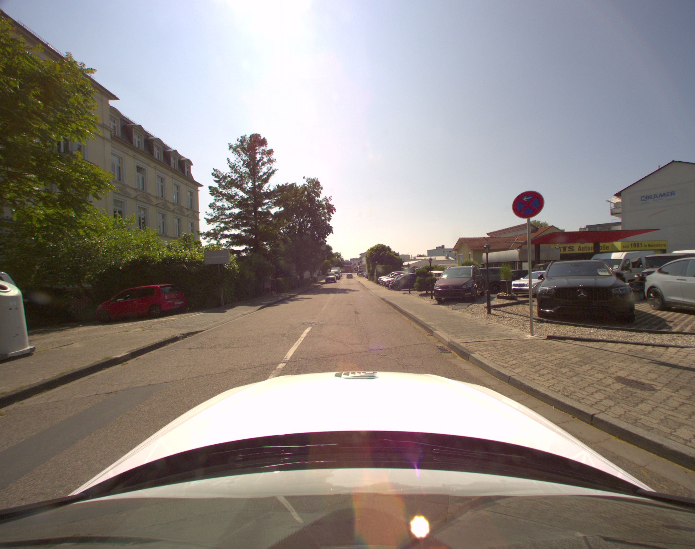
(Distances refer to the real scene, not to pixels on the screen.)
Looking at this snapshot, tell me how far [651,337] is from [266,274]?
1964 centimetres

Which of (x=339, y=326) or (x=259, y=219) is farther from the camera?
(x=259, y=219)

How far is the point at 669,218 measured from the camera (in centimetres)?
3629

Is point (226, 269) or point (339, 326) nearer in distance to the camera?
point (339, 326)

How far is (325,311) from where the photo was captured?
11.0m

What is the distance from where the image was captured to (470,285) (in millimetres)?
11537

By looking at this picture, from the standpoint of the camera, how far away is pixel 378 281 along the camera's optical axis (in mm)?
37816

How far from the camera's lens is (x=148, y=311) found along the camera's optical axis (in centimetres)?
1151

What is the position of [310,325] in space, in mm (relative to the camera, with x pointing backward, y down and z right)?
(-7887, 1564, -1266)

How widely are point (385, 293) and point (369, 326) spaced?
13.5 m

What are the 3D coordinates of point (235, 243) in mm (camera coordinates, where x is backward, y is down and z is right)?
(-23576, -2606, -10634)

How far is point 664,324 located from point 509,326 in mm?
3455

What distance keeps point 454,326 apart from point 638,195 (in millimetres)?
52433

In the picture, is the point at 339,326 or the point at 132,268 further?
the point at 132,268

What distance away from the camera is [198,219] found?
32163mm

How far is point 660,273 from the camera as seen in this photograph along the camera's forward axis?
8560mm

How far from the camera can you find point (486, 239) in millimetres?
43015

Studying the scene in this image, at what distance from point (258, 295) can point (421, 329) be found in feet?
53.5

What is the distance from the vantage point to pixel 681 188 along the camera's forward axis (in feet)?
116

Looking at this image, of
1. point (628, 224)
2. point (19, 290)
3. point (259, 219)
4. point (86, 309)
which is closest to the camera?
point (19, 290)

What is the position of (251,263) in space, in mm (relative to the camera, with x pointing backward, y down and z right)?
(-19652, -727, -7649)

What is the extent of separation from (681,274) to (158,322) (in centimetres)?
1615

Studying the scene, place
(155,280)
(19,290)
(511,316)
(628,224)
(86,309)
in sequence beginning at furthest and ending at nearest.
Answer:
(628,224) → (86,309) → (155,280) → (511,316) → (19,290)
